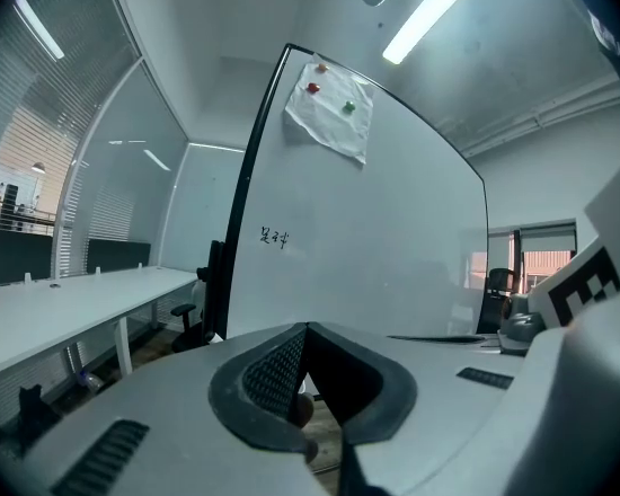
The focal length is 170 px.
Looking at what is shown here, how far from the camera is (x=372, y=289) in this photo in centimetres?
36.2

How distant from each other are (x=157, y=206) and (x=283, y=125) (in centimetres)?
202.1

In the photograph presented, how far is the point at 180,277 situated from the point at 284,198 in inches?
69.45

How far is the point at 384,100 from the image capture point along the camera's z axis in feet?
1.301

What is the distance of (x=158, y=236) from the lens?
5.196 ft

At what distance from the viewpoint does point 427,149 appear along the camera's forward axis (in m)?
0.463

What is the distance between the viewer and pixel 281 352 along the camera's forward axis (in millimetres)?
78

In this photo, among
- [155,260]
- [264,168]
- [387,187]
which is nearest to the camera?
[264,168]

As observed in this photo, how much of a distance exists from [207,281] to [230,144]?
2178 mm

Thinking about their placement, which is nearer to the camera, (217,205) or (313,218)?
(313,218)

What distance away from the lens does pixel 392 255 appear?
1.261ft

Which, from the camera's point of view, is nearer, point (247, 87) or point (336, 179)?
point (336, 179)

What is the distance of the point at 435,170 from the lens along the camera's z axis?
18.63 inches

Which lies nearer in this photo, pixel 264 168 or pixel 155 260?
pixel 264 168

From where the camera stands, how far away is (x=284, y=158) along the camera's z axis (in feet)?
0.955

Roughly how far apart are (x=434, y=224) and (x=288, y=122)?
0.494 metres

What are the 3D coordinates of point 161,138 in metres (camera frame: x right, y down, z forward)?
(-1.494, -1.096, 1.181)

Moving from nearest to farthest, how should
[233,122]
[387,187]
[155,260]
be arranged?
[387,187] → [155,260] → [233,122]

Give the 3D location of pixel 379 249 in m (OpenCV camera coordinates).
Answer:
(0.156, 0.005, 0.368)

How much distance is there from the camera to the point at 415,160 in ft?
1.411

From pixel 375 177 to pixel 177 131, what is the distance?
2259 millimetres

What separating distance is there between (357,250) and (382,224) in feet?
0.306

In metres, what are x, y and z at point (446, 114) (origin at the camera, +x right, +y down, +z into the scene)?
(1.859, -1.778, 1.543)
